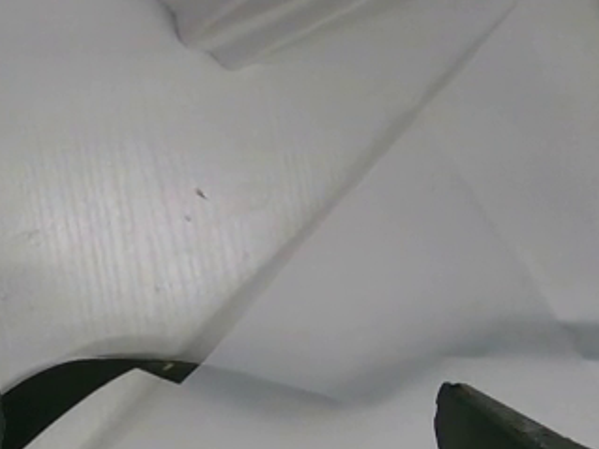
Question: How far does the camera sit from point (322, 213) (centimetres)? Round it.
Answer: About 38 centimetres

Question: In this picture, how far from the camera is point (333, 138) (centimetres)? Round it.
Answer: About 38 centimetres

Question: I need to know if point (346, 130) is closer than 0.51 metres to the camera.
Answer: Yes

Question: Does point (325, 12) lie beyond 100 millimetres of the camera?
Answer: Yes

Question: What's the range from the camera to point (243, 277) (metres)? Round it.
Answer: About 0.36 metres

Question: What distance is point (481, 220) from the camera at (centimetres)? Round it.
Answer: About 43 centimetres

